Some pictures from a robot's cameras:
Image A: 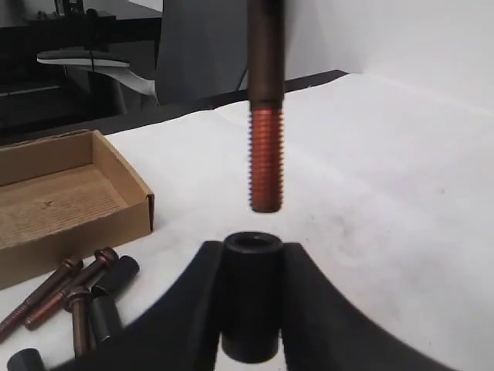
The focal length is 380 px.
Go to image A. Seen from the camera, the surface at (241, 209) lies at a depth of 379 mm.
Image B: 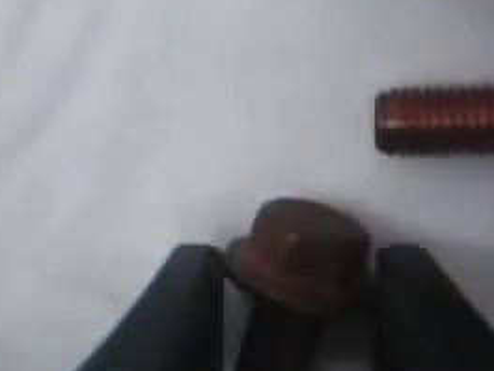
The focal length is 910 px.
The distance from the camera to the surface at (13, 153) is 141 mm.
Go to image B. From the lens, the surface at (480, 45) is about 123 mm away.
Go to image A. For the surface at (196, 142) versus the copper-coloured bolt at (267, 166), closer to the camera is the copper-coloured bolt at (267, 166).
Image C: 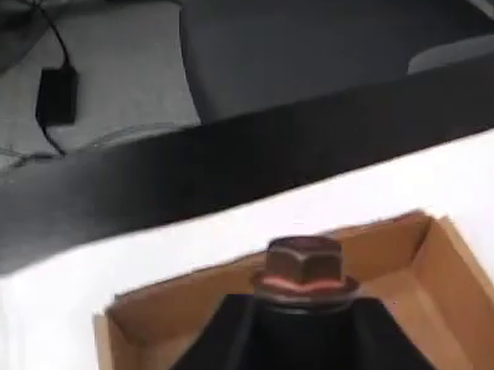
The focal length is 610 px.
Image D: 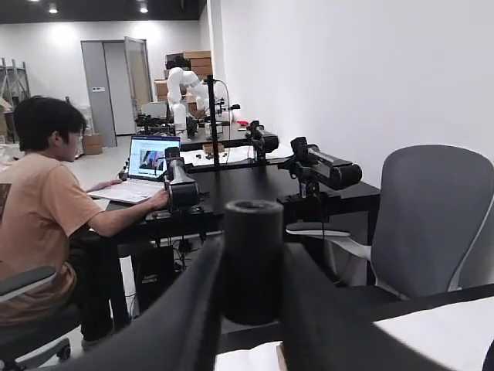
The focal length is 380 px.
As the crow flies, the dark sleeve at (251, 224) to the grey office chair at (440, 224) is 1179 mm.
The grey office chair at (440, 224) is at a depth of 1132 mm.
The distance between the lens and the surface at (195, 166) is 2300 mm.
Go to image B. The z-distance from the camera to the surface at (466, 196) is 127 mm.
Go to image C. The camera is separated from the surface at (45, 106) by 1352 mm.
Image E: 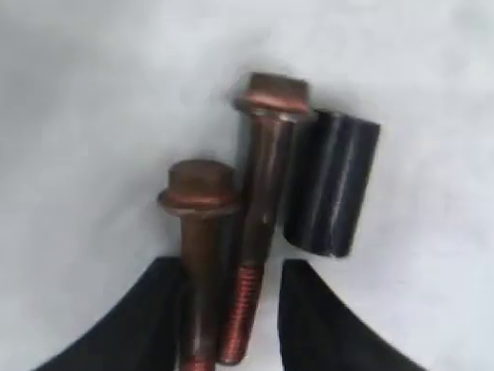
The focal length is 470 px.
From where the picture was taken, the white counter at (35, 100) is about 95 mm away.
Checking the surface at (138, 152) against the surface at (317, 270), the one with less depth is the surface at (138, 152).
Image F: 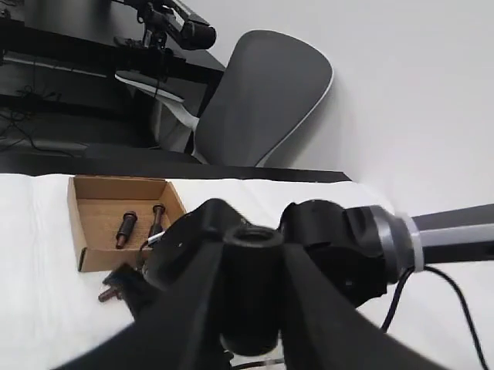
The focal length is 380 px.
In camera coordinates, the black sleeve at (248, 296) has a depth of 106 mm.
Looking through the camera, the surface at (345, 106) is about 1073 mm away.
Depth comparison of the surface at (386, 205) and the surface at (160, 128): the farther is the surface at (160, 128).
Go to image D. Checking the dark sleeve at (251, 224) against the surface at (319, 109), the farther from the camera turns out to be the surface at (319, 109).
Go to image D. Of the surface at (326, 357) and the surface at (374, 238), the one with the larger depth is the surface at (374, 238).
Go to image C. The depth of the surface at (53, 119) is 1326 mm.
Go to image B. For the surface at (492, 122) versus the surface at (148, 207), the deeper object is the surface at (148, 207).
